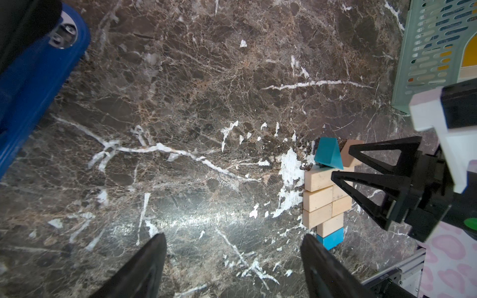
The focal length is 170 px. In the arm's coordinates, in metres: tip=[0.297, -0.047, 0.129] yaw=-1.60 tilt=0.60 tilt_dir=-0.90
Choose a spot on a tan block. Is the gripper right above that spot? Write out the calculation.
Tan block: at (320, 215)
Spot straight below the gripper: (187, 185)
Gap right in the picture ≈ 0.223 m
Gap up in the picture ≈ -0.079 m
Picture right, in the arm's axes = (cos(yaw), sin(yaw)) = (cos(-1.60), sin(-1.60)) = (-0.029, -1.000)
Picture up, in the arm's axes = (-sin(yaw), cos(yaw)) = (1.000, -0.029)
Move = gap right · picture right + gap up · picture up = 0.223 · (-0.029, -1.000) + (-0.079) · (1.000, -0.029) = (-0.085, -0.221) m
Goal = tip + move = (0.297, -0.047) + (-0.085, -0.221) = (0.212, -0.268) m
Length of the move = √((-0.085)² + (-0.221)²) = 0.237 m
Lined up (within 0.02 m)? 0.237 ≥ 0.02, so no
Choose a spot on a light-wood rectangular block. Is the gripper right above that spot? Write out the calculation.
Light-wood rectangular block: at (330, 226)
Spot straight below the gripper: (187, 185)
Gap right in the picture ≈ 0.254 m
Gap up in the picture ≈ -0.105 m
Picture right, in the arm's axes = (cos(yaw), sin(yaw)) = (cos(-1.60), sin(-1.60)) = (-0.029, -1.000)
Picture up, in the arm's axes = (-sin(yaw), cos(yaw)) = (1.000, -0.029)
Move = gap right · picture right + gap up · picture up = 0.254 · (-0.029, -1.000) + (-0.105) · (1.000, -0.029) = (-0.112, -0.251) m
Goal = tip + move = (0.297, -0.047) + (-0.112, -0.251) = (0.185, -0.298) m
Length of the move = √((-0.112)² + (-0.251)²) = 0.275 m
Lined up (within 0.02 m)? 0.275 ≥ 0.02, so no
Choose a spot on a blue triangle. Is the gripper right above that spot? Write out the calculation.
Blue triangle: at (327, 156)
Spot straight below the gripper: (187, 185)
Gap right in the picture ≈ 0.221 m
Gap up in the picture ≈ 0.020 m
Picture right, in the arm's axes = (cos(yaw), sin(yaw)) = (cos(-1.60), sin(-1.60)) = (-0.029, -1.000)
Picture up, in the arm's axes = (-sin(yaw), cos(yaw)) = (1.000, -0.029)
Move = gap right · picture right + gap up · picture up = 0.221 · (-0.029, -1.000) + 0.020 · (1.000, -0.029) = (0.014, -0.222) m
Goal = tip + move = (0.297, -0.047) + (0.014, -0.222) = (0.311, -0.269) m
Length of the move = √(0.014² + (-0.222)²) = 0.222 m
Lined up (within 0.02 m)? 0.222 ≥ 0.02, so no
